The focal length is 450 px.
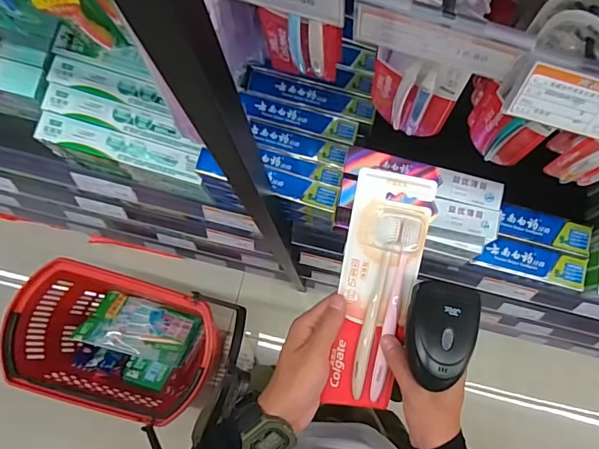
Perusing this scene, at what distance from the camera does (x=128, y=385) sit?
1.215m

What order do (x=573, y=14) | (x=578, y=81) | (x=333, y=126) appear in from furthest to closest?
(x=333, y=126), (x=573, y=14), (x=578, y=81)

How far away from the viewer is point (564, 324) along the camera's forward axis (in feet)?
3.308

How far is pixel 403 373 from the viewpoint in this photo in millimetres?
373

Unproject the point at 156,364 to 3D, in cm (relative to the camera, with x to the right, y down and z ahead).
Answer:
(-36.8, 38.0, 122.4)

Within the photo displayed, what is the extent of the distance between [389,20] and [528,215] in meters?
0.523

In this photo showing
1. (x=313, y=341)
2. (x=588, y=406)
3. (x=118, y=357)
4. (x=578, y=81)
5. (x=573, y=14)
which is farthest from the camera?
(x=588, y=406)

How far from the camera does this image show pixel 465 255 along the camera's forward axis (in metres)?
0.624

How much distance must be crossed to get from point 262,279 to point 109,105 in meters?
0.853

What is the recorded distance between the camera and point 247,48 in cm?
55.6

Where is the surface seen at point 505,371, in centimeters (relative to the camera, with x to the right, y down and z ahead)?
(84.0, 59.8, 163.8)

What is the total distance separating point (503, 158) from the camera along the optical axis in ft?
1.516

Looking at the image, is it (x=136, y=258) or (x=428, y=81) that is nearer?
(x=428, y=81)

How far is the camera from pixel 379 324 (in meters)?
0.405

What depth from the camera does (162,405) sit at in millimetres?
1151

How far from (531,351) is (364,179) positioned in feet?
5.201

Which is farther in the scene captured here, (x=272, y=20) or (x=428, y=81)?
(x=272, y=20)

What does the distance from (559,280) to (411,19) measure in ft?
1.841

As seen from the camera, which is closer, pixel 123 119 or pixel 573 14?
pixel 573 14

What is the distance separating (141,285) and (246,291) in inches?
13.80

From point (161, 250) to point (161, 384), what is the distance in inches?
17.06

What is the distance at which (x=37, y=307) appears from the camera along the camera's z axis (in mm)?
1211

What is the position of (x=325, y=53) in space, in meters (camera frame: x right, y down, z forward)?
(0.032, -0.167, 0.479)
